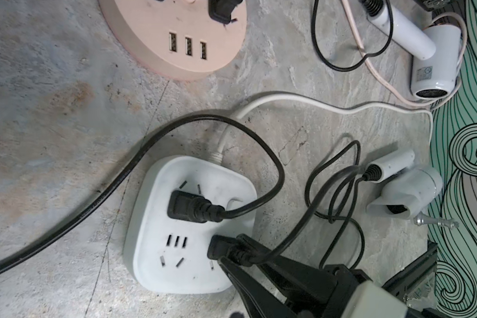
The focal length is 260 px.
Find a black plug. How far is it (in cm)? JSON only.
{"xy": [190, 207], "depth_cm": 18.9}
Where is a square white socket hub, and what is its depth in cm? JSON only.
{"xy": [164, 254], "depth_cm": 19.5}
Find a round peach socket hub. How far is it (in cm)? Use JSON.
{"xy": [170, 35], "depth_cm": 18.9}
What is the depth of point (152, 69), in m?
0.204
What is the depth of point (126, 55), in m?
0.197
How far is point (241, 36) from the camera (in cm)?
22.8
